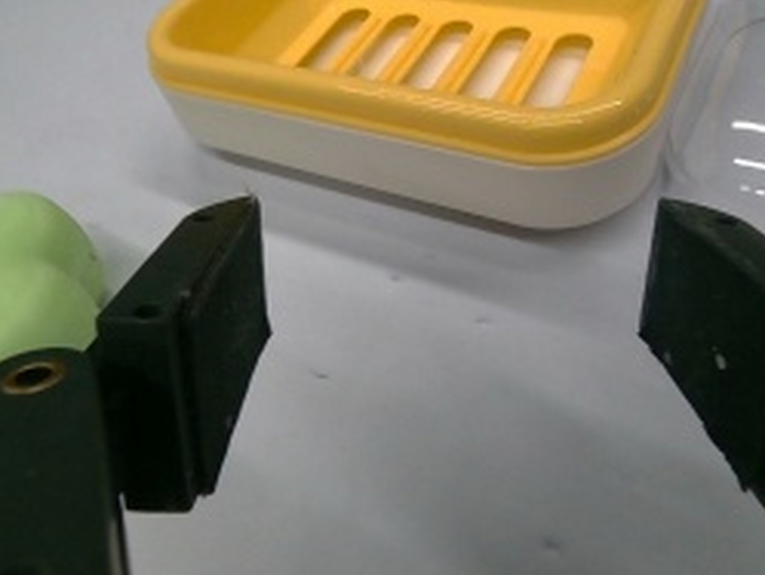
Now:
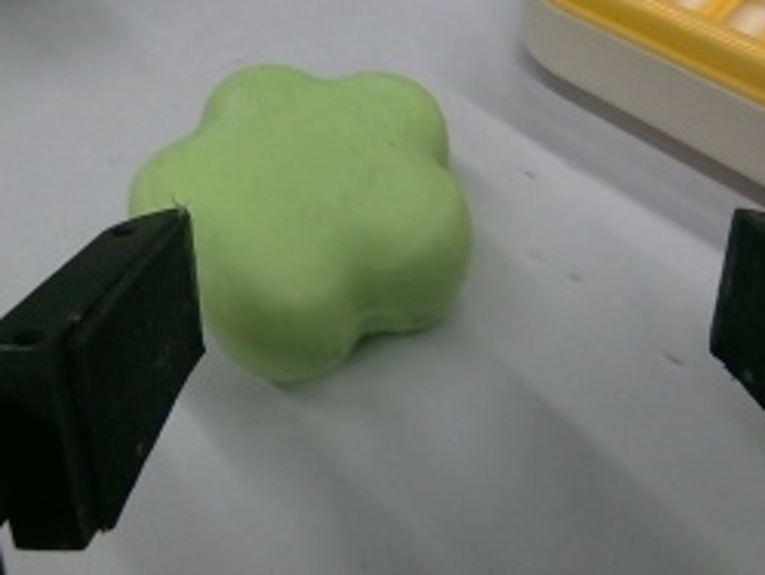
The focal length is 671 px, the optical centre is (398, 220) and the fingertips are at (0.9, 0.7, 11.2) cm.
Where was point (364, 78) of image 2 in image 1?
out of view
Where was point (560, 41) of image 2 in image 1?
[205, 120]
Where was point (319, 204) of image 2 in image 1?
out of view
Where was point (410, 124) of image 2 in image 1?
[8, 233]
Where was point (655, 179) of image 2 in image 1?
[314, 215]
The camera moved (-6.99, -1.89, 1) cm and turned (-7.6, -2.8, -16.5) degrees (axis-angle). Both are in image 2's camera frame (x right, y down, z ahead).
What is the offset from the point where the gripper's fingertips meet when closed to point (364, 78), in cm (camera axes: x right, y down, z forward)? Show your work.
Match in image 1: out of view, so can't triangulate
Estimated depth ~ 13.4 cm
Right of the camera = (x - centre x) * depth / focal length = (364 - 398) * 13.4 / 671 = -0.7 cm
Down from the camera = (y - centre y) * depth / focal length = (78 - 220) * 13.4 / 671 = -2.8 cm
Offset = (right, down, depth) - fingertips = (-0.7, -2.8, 13.4) - (0.9, 0.7, 11.2) = (-1.6, -3.5, 2.2) cm
Between the fingers? no
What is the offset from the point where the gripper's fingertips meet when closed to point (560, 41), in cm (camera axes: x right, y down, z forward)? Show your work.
Match in image 1: (205, 120)
Lens distortion: small
Corrected for the turn = (205, 120) rotated by (7.6, 2.8, 16.5) degrees = (284, -18)
Shift in x = 284 - 560 = -276 px
Pixels from centre = 284 - 398 = -114 px
Depth = (focal length * move right - pixels from centre * move ahead) / shift = (671 * (-6.99) - (-114) * 1) / (-276) = (-4690.29 - (-114)) / (-276) = -4576.29 / (-276) = 16.6 cm
Right of the camera = (x - centre x) * depth / focal length = (560 - 398) * 16.6 / 671 = 4.0 cm
Down from the camera = (y - centre y) * depth / focal length = (41 - 220) * 16.6 / 671 = -4.4 cm
Offset = (right, down, depth) - fingertips = (4.0, -4.4, 16.6) - (0.9, 0.7, 11.2) = (3.1, -5.1, 5.4) cm
Between the fingers? no
